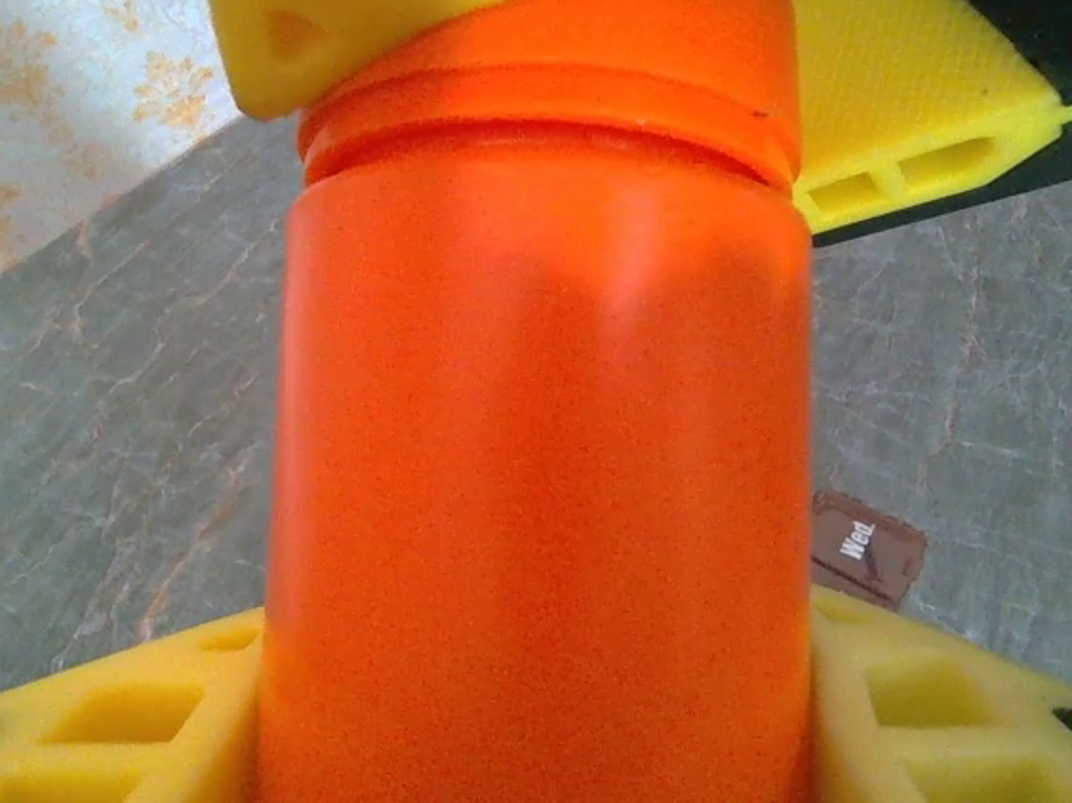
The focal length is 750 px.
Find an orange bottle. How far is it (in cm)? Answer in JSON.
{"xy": [541, 575], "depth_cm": 5.6}
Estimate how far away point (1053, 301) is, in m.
0.33
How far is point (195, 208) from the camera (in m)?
0.47
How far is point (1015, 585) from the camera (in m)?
0.26
